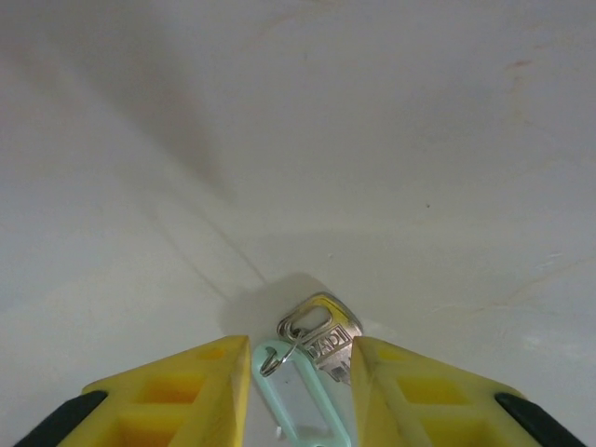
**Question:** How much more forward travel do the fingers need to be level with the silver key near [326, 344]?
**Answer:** around 0.015 m

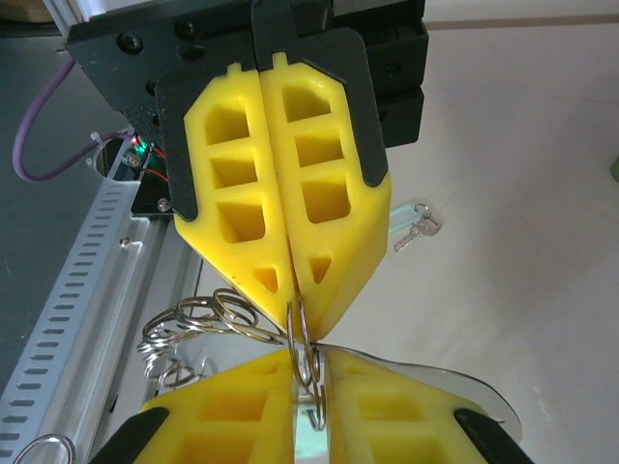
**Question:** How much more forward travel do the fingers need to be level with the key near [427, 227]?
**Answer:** around 0.249 m

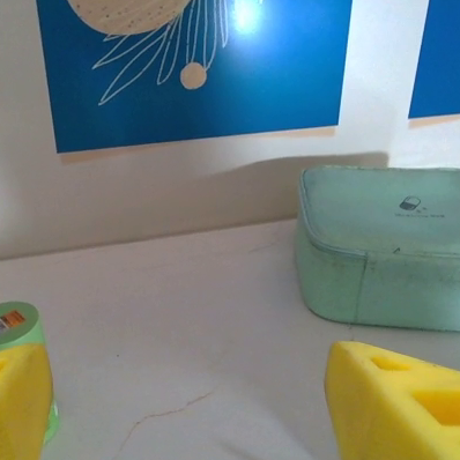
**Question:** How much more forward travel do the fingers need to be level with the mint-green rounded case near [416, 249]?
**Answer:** around 0.302 m

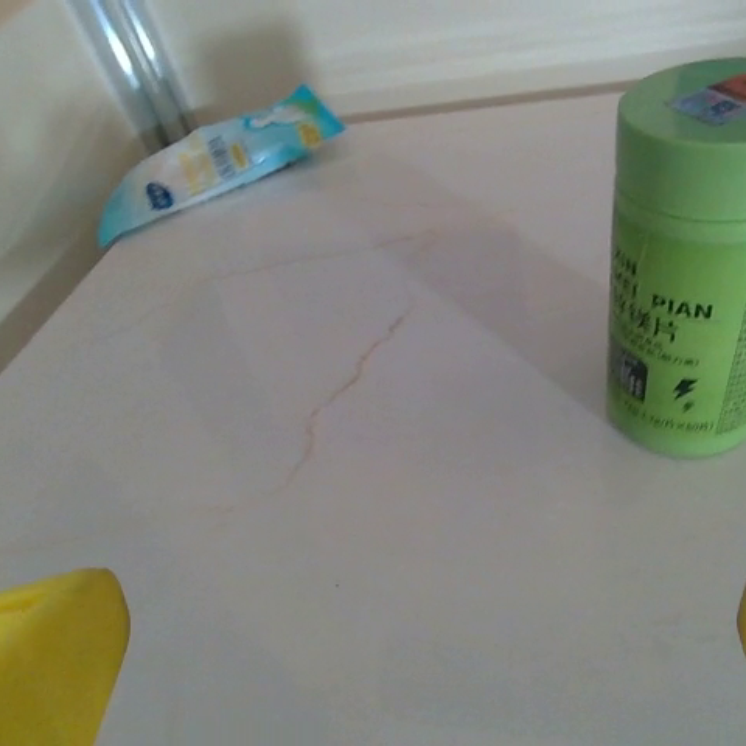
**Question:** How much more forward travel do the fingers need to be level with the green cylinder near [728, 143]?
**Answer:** around 0.067 m

